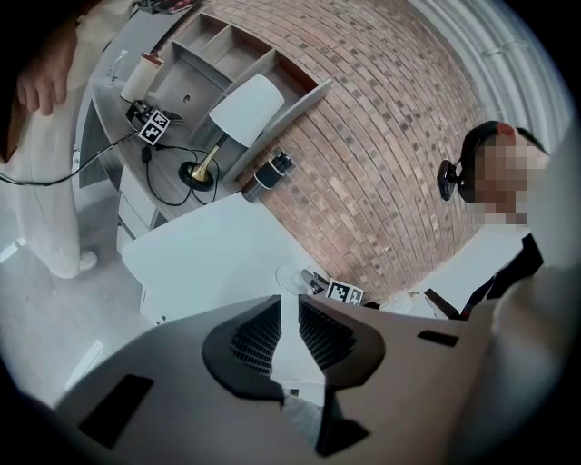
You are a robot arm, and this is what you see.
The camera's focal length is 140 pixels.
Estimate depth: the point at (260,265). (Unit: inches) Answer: Somewhere near 16.1 inches.
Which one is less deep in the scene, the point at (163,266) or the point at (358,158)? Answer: That would be the point at (163,266).
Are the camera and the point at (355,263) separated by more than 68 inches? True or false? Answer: False.
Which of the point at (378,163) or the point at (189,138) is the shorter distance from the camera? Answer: The point at (189,138) sits closer.
